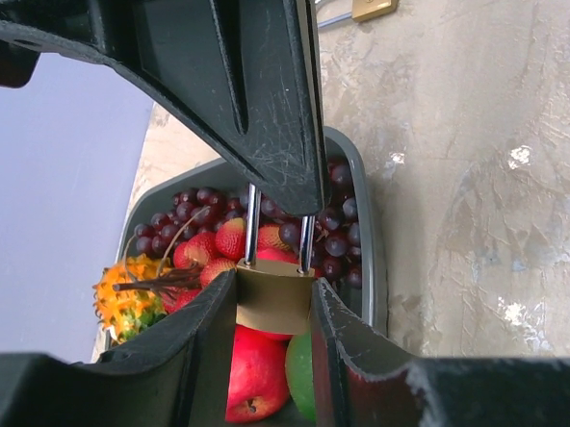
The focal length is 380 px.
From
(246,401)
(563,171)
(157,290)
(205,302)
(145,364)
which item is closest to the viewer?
(145,364)

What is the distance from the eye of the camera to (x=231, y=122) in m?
0.122

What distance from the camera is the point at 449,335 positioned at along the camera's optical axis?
26.3 cm

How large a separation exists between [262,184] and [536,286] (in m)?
0.213

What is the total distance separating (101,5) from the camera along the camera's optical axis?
114 millimetres

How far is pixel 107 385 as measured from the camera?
0.153ft

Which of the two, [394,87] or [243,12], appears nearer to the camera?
[243,12]

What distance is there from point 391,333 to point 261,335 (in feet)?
0.343

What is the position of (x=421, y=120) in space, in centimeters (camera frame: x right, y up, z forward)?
(11.8, 8.1, 32.3)

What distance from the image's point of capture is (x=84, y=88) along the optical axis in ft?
1.957

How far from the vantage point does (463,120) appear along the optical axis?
29.9cm

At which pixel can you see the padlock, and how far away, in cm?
[274,294], 14.3 cm

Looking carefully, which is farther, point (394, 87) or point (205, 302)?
point (394, 87)

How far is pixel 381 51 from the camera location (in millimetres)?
372

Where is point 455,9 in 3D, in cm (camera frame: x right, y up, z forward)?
(15.2, 18.1, 33.0)

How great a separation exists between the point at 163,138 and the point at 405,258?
0.465 metres

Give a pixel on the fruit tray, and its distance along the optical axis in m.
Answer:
[369,248], 0.254 m

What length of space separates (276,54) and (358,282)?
215 millimetres

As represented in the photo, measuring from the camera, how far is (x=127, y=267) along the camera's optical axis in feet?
1.318
